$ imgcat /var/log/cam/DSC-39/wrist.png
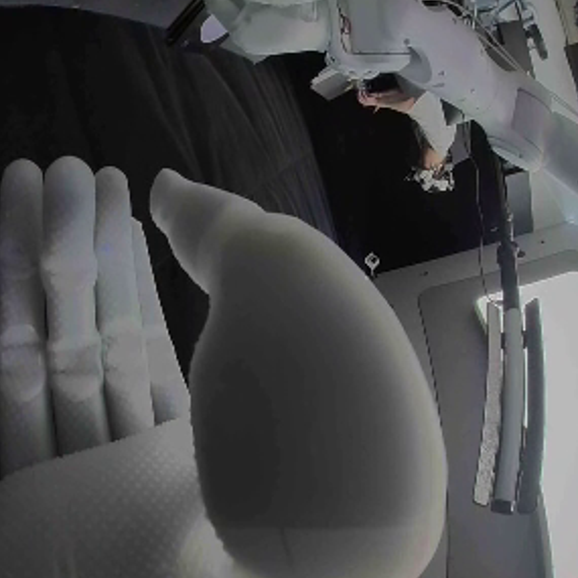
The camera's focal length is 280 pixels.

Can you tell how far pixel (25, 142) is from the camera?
~32.9 cm
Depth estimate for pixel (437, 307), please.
~221.3 cm
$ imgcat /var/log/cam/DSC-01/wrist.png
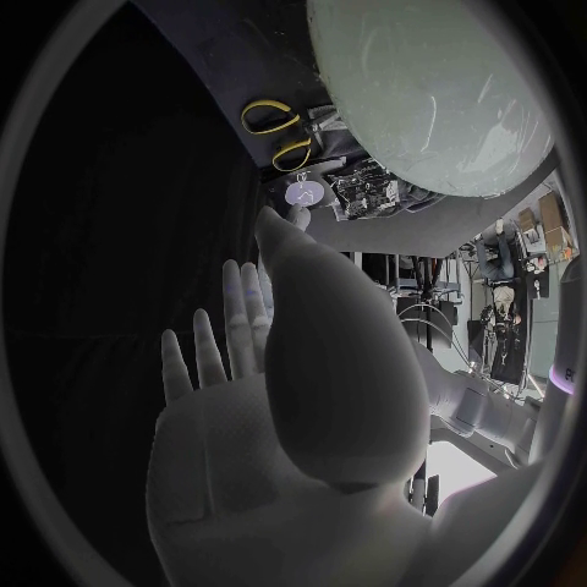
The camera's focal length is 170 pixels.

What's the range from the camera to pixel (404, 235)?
~45.8 cm
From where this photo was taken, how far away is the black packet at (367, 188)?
~31.3 cm
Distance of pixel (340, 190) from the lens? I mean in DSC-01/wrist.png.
~34.1 cm
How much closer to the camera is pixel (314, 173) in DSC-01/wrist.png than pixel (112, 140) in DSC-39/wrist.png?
23.7 cm
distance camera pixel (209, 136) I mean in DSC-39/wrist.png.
~97.0 cm
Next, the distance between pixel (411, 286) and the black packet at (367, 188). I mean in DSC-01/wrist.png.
~119.6 cm
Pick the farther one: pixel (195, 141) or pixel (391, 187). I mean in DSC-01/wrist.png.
pixel (195, 141)
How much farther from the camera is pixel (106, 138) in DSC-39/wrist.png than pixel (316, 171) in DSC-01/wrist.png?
22.4 cm
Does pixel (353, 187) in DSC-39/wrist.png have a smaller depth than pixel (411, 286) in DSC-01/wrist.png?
no
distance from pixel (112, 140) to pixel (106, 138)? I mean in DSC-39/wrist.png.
~1.8 cm
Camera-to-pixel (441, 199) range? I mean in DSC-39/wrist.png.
~252.4 cm
